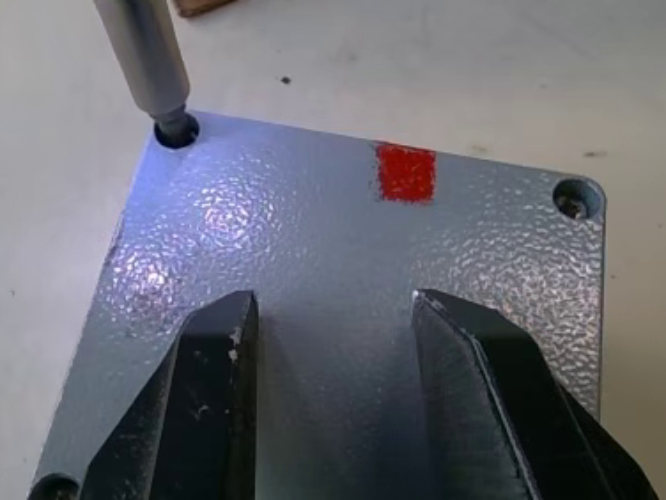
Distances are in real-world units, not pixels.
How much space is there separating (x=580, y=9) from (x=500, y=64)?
3.3cm

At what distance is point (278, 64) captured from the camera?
194mm

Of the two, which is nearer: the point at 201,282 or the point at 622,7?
the point at 201,282

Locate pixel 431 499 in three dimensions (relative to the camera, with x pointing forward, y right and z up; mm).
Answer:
(92, 13, -33)

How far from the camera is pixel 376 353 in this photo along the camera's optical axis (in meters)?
0.10

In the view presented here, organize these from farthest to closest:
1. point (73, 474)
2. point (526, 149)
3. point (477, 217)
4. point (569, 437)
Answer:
point (526, 149) > point (477, 217) > point (73, 474) > point (569, 437)

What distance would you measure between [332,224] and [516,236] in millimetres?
28

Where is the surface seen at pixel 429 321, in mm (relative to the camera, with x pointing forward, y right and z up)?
(94, 13, -10)

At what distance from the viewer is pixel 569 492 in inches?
2.45

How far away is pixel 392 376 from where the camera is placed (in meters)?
0.10

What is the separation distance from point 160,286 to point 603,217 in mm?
70

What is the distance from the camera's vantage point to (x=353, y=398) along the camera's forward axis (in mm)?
100

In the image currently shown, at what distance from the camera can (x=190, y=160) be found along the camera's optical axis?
0.375 ft

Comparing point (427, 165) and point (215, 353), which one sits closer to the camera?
point (215, 353)

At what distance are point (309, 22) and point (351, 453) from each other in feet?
0.46

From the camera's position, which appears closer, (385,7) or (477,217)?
(477,217)

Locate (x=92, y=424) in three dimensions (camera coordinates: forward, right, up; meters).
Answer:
(0.095, -0.034, -0.025)

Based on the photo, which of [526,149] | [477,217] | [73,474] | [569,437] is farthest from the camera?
[526,149]

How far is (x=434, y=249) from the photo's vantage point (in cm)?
10.9

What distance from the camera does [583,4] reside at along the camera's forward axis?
0.688ft

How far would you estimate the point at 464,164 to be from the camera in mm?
117

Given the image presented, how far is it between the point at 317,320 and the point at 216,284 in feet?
0.05
